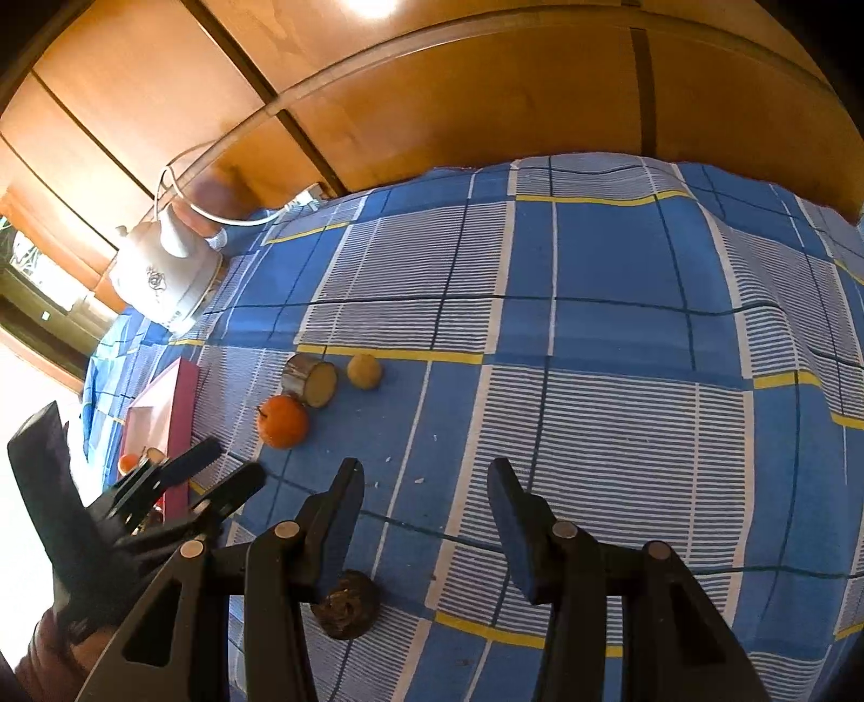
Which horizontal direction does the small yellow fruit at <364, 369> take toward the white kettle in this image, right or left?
left
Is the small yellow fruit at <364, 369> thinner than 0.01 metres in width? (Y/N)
N
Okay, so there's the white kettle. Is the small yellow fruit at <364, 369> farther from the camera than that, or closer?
closer
